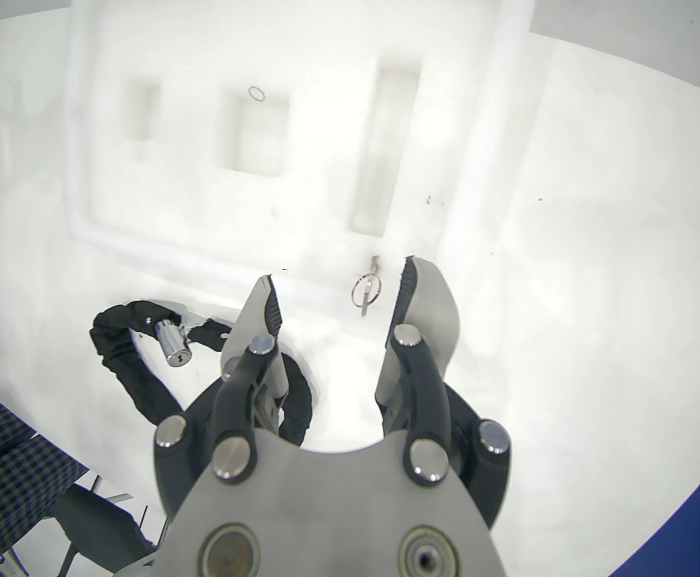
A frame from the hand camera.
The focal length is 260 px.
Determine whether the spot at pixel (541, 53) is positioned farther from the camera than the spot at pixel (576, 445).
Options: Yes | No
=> No
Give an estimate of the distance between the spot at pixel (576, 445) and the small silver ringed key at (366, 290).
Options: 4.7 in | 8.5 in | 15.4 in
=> 8.5 in
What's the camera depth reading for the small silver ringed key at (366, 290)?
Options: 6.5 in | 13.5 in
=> 6.5 in
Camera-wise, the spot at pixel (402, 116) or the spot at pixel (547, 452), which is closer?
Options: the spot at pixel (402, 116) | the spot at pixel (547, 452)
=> the spot at pixel (402, 116)
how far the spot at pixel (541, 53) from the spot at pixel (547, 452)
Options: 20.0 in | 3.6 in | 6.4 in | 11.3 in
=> 11.3 in
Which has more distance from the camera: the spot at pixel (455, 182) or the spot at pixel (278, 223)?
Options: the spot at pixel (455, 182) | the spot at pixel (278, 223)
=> the spot at pixel (278, 223)
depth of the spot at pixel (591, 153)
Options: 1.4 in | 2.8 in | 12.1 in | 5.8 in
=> 5.8 in
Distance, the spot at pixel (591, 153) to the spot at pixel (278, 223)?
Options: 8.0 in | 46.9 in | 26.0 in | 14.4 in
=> 8.0 in
